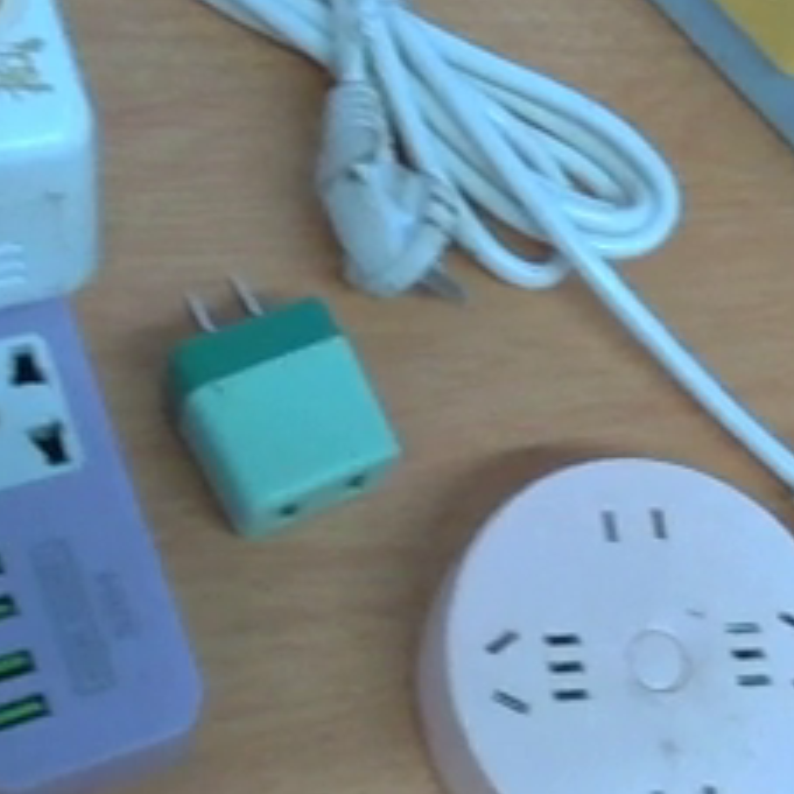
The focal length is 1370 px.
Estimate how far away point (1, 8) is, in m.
0.26
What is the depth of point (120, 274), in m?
0.34
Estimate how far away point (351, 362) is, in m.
0.33
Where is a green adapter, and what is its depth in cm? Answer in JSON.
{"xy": [274, 403], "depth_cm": 31.4}
